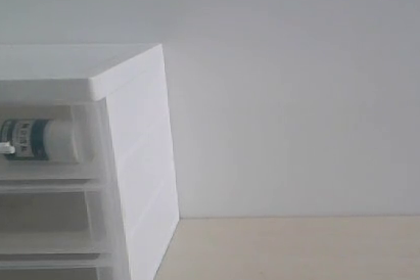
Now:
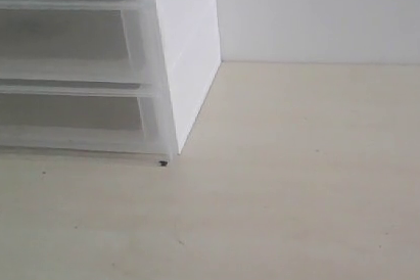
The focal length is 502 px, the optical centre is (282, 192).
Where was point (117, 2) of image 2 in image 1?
[80, 184]
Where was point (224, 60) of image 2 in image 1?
[182, 218]
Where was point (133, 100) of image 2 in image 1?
[91, 270]
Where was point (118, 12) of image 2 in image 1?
[81, 192]
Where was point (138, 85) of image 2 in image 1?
[97, 255]
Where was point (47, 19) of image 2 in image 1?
[11, 200]
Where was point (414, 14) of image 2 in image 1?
[353, 172]
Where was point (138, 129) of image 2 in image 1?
out of view
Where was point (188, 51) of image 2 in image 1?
[146, 217]
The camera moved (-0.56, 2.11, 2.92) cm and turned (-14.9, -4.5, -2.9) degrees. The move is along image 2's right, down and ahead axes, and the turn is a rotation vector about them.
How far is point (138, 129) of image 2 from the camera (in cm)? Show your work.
Same point in image 1: out of view, so can't triangulate
Estimated depth ≈ 46.5 cm
